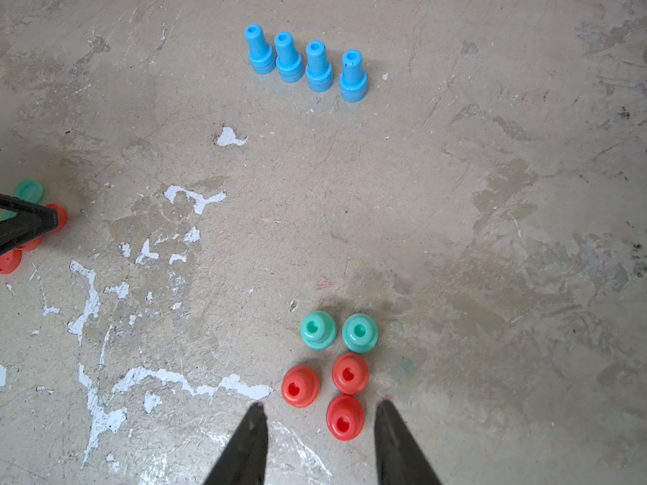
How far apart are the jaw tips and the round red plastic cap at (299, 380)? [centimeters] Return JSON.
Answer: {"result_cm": 11.2}
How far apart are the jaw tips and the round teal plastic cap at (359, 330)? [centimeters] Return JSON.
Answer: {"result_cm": 11.9}
